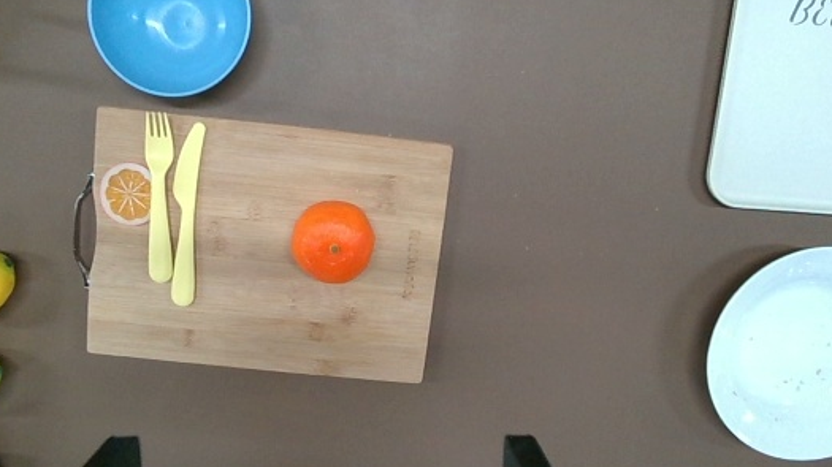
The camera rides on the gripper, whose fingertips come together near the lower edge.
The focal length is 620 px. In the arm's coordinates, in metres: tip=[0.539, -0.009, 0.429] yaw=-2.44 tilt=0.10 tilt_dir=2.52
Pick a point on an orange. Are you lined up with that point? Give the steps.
Orange: pixel (335, 238)
Spot straight below the gripper: (340, 205)
Error right in the picture ≈ -0.005 m
Error up in the picture ≈ -0.025 m
Picture right, in the arm's axes = (cos(yaw), sin(yaw)) = (cos(-2.44), sin(-2.44)) = (-0.764, -0.645)
Picture up, in the arm's axes = (-sin(yaw), cos(yaw)) = (0.645, -0.764)
Move = error right × picture right + error up × picture up = -0.005 × (-0.764, -0.645) + (-0.025) × (0.645, -0.764) = (-0.012, 0.022) m
New position = tip + move = (0.539, -0.009) + (-0.012, 0.022) = (0.527, 0.013) m
Length of the move = √((-0.012)² + 0.022²) = 0.025 m
Lined up (within 0.02 m)? 0.025 ≥ 0.02, so no
